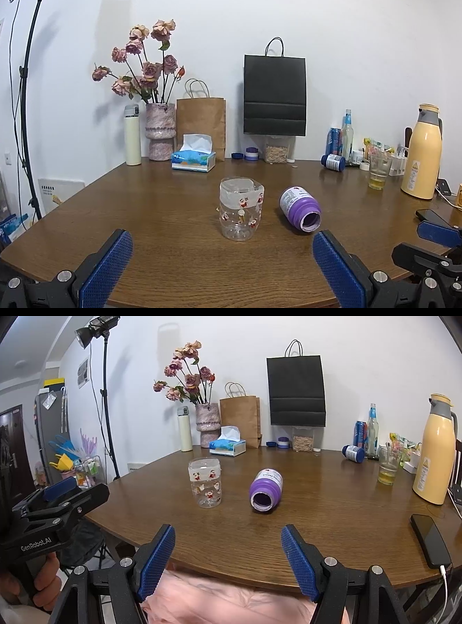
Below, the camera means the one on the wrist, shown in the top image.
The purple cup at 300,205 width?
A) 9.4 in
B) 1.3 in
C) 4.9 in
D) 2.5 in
D

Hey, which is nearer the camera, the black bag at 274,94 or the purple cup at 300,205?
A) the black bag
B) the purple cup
B

